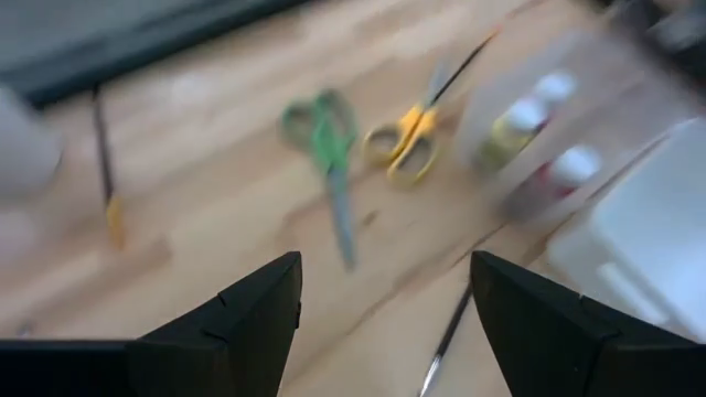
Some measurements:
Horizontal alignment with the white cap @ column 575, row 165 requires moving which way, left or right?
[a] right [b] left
[a] right

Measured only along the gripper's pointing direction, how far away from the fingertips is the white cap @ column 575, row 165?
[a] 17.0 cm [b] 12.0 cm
[a] 17.0 cm

